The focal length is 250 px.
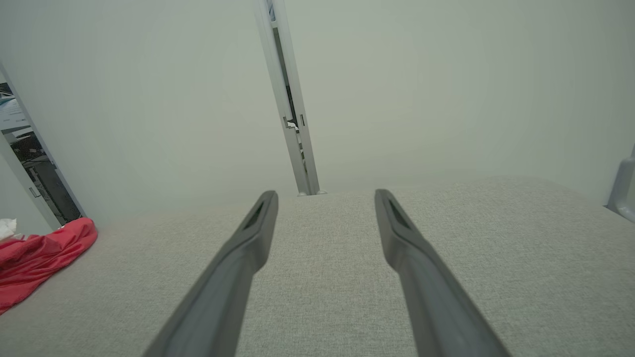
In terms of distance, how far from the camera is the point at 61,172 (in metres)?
0.952

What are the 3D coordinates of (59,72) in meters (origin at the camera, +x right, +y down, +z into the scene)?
(-0.884, -0.359, 0.790)

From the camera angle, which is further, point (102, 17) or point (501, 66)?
point (102, 17)

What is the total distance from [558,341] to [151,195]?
3.716 ft

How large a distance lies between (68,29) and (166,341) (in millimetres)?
1141

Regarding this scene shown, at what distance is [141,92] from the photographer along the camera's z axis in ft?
2.569

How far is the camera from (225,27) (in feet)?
2.224

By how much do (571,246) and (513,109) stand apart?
53.2 centimetres

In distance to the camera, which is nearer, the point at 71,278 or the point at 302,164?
the point at 71,278

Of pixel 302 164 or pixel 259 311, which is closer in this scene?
pixel 259 311

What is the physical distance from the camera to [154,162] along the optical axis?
880mm

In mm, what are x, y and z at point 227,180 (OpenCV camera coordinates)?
(-318, 11, 868)

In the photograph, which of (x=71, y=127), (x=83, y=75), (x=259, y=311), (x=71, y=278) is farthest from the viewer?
(x=71, y=127)

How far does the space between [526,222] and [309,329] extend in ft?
1.051

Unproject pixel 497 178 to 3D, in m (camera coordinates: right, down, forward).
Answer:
(0.350, 0.002, 0.469)

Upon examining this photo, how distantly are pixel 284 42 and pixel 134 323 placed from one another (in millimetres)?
687

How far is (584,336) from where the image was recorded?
0.188 metres

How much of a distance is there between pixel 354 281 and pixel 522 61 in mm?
730

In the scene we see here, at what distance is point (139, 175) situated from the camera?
91.0 centimetres

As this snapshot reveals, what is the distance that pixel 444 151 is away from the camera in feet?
2.408

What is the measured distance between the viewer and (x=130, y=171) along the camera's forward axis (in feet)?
2.981

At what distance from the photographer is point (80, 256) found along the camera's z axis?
0.455 m

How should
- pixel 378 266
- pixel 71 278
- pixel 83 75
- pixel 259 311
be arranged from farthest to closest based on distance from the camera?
pixel 83 75 → pixel 71 278 → pixel 378 266 → pixel 259 311
